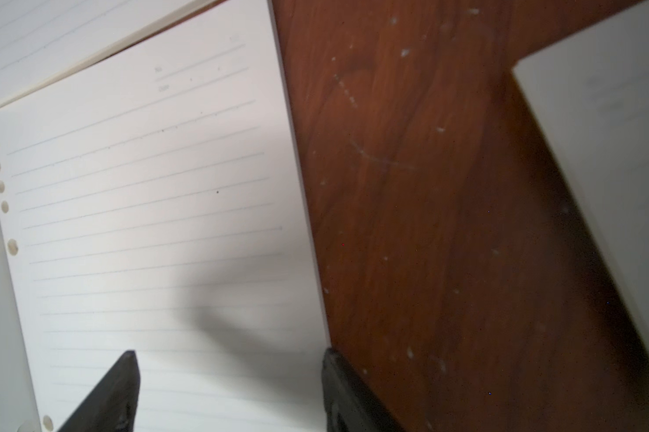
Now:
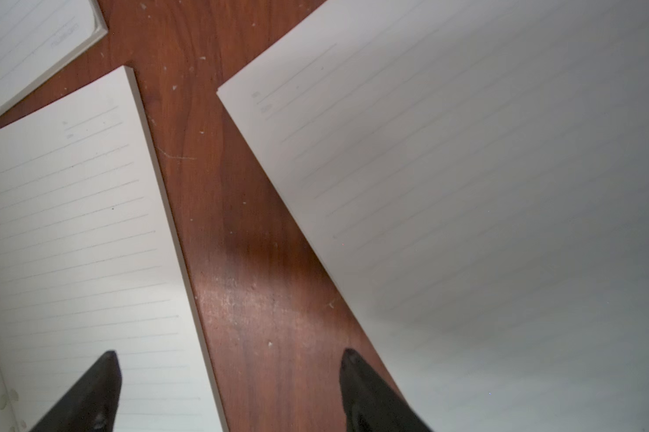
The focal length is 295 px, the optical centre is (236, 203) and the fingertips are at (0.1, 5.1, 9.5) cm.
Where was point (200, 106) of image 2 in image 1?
[447, 88]
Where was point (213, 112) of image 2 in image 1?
[471, 100]
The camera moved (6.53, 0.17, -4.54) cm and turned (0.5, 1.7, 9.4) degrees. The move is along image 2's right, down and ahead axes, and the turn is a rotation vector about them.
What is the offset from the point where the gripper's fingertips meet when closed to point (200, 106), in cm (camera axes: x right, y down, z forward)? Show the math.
Same point in image 1: (447, 88)
Lens distortion: small
Without the rotation = (447, 88) rotated by (-0.5, -1.7, -9.4) degrees = (413, 62)
Shift in x = 413 - 200 = 213 px
Pixels from centre = 413 - 236 = 177 px
Depth = (focal length * move right - pixels from centre * move ahead) / shift = (295 * 6.53 - 177 * (-4.54)) / 213 = (1926.35 - (-803.58)) / 213 = 2729.93 / 213 = 12.8 cm
Right of the camera ≈ -1.6 cm
Down from the camera ≈ -3.9 cm
From the fingertips = (right, down, depth) - fingertips = (-1.6, -3.9, 12.8) - (0.1, 5.1, 9.5) = (-1.7, -9.0, 3.3) cm
Is that point where the fingertips would close? no
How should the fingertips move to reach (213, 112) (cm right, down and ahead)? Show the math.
Same point in image 1: (471, 100)
Lens distortion: small
Without the rotation = (471, 100) rotated by (-0.5, -1.7, -9.4) degrees = (437, 70)
Shift in x = 437 - 213 = 224 px
Pixels from centre = 437 - 236 = 201 px
Depth = (focal length * move right - pixels from centre * move ahead) / shift = (295 * 6.53 - 201 * (-4.54)) / 224 = (1926.35 - (-912.54)) / 224 = 2838.89 / 224 = 12.7 cm
Right of the camera ≈ -1.0 cm
Down from the camera ≈ -3.7 cm
From the fingertips = (right, down, depth) - fingertips = (-1.0, -3.7, 12.7) - (0.1, 5.1, 9.5) = (-1.1, -8.8, 3.2) cm
Is that point where the fingertips would close? no
